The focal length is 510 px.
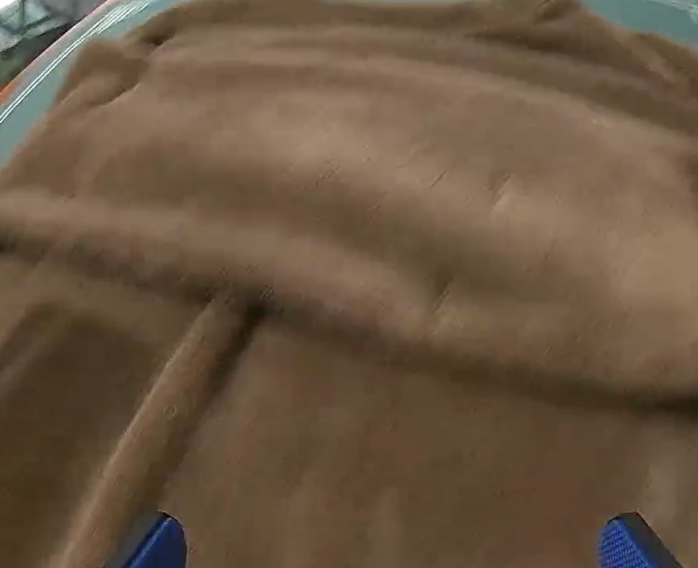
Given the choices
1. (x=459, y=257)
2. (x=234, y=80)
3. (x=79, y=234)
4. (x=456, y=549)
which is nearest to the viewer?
(x=456, y=549)

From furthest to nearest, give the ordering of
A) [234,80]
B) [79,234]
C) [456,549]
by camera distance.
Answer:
1. [234,80]
2. [79,234]
3. [456,549]

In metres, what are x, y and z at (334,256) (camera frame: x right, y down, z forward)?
(-0.005, -0.010, 0.188)

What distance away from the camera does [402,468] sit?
15.1 centimetres

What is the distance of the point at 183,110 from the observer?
0.877ft

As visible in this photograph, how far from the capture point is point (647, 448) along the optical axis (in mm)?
137

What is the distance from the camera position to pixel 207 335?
18.8cm

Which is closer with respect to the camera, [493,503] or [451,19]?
[493,503]

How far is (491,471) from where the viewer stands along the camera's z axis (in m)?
0.14

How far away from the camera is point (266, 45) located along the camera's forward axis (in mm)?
298

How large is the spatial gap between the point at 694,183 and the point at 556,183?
0.06m

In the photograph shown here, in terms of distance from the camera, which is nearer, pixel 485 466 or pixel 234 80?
pixel 485 466

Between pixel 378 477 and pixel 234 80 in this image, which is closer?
pixel 378 477

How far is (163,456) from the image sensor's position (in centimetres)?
16.3

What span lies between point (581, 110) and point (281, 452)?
19.3cm

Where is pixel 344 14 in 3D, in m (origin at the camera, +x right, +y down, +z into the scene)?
(-0.007, -0.187, 0.318)

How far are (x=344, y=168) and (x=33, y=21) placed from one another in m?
2.68

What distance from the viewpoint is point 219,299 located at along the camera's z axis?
0.20m

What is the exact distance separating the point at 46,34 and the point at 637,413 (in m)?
2.86

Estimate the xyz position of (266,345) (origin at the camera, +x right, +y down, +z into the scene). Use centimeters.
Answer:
(-3.0, 2.2, 18.3)

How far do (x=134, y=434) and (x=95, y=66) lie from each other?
28.7 cm

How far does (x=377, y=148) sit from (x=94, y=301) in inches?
5.66

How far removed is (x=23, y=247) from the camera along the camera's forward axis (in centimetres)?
24.8
